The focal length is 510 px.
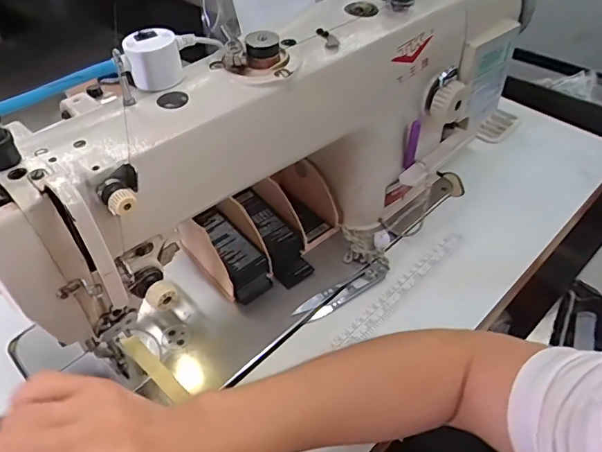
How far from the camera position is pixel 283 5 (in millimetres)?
804

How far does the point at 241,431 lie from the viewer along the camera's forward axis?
27.8cm

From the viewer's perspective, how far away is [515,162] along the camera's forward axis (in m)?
0.723

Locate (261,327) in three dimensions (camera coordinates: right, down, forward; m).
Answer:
(-0.037, 0.097, 0.484)

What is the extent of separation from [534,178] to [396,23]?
0.419 m

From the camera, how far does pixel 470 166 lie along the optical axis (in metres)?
0.765

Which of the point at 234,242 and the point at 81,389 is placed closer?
the point at 81,389

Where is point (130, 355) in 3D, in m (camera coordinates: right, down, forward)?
(-0.157, 0.119, 0.466)

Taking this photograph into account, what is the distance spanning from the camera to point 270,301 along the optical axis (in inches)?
19.91

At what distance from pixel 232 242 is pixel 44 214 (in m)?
0.235

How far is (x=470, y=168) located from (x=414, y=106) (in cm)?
30.3

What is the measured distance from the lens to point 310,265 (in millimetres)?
520

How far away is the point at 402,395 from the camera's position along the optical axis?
0.329 meters

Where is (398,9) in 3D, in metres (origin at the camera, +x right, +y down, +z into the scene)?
(0.084, -0.188, 0.439)

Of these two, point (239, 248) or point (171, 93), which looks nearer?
point (171, 93)

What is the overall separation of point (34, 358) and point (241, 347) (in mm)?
190

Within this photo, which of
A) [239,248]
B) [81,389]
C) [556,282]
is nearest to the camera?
[81,389]

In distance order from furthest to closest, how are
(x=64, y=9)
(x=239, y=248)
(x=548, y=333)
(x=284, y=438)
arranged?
(x=64, y=9), (x=548, y=333), (x=239, y=248), (x=284, y=438)

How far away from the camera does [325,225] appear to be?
56.0cm

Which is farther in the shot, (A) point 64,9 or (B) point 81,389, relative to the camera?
(A) point 64,9

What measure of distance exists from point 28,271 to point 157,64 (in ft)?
0.524

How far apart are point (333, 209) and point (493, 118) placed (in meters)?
0.302

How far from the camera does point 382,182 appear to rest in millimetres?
531
